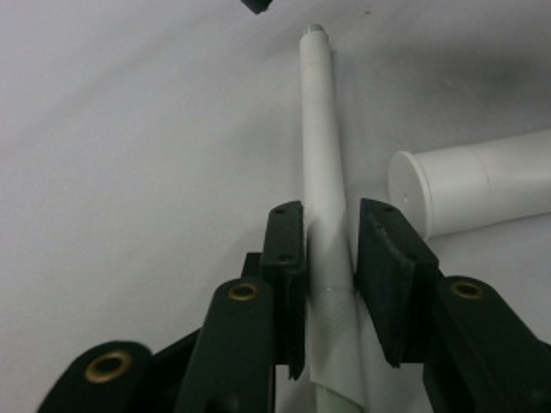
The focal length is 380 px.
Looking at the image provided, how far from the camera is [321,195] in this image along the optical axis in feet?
0.323

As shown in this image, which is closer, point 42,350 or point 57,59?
point 42,350

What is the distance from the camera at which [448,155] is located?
0.098 m

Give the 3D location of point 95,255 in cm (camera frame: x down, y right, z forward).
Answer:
(1.6, -5.8, 12.4)

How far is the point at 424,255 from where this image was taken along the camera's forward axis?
0.226 ft

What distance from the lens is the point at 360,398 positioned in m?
0.073

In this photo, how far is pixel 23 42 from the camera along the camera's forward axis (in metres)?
0.200

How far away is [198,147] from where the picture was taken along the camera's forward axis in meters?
0.146

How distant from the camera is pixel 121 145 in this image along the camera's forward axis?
151 millimetres

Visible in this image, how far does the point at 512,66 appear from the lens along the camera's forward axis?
15.0cm

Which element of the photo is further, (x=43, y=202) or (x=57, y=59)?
(x=57, y=59)

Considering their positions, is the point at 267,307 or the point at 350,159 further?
the point at 350,159

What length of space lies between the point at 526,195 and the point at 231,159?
9.6 centimetres

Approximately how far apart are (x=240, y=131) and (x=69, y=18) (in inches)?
5.36

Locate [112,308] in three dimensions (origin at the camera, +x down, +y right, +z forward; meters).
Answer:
(0.030, -0.048, 0.114)

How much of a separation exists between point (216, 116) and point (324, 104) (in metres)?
0.046

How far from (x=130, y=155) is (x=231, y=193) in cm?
4.6

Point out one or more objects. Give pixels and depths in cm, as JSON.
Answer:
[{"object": "white tube", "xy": [529, 178], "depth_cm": 9.4}, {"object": "slim white pen", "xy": [321, 172], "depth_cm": 10.3}]
